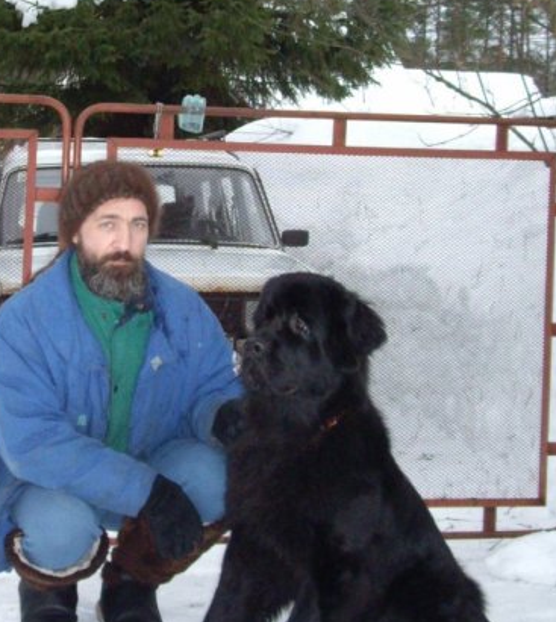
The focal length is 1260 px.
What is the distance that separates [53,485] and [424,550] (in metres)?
1.08

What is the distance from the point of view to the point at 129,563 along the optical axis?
3.94m

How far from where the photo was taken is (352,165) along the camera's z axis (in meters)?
5.27

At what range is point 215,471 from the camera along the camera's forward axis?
3827 mm

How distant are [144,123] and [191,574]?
665 centimetres

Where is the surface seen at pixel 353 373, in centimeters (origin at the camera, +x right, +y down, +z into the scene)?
(21, 17, 351)

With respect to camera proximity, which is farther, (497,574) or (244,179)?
(244,179)

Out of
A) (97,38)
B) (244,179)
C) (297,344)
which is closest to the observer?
(297,344)

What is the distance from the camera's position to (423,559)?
3471mm

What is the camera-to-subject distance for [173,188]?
234 inches

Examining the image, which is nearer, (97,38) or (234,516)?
(234,516)

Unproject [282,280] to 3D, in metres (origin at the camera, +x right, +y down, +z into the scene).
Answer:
(0.01, -0.08, 3.46)

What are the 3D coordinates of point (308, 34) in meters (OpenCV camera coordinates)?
(0.27, -2.43, 11.13)

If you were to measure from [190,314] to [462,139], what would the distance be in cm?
723

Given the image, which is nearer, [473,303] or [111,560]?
[111,560]

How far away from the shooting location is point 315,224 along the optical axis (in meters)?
5.57

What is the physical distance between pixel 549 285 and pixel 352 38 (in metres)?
6.39

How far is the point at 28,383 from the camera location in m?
3.63

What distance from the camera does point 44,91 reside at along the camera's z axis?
35.4 ft

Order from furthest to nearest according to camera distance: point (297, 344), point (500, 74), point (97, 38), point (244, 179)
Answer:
point (500, 74)
point (97, 38)
point (244, 179)
point (297, 344)

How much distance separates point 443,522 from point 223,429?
2178 mm

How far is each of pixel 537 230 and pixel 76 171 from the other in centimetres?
223

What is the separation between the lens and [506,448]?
5294 mm
